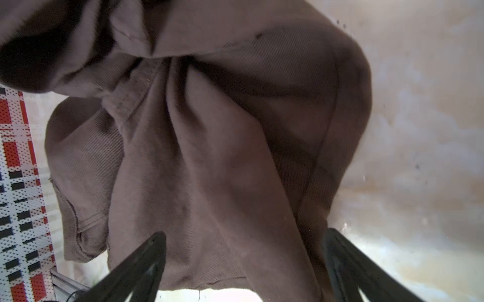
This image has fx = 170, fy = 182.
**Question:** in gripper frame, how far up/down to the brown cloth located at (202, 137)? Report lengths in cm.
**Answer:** Go 4 cm up.

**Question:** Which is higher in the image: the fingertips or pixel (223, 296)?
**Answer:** The fingertips are higher in the image.

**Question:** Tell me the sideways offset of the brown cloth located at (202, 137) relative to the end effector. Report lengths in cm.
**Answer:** From here, 3 cm left.

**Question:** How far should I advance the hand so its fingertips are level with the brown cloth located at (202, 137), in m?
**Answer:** Close to 0.05 m.

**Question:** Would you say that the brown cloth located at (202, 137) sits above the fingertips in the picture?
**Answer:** Yes.

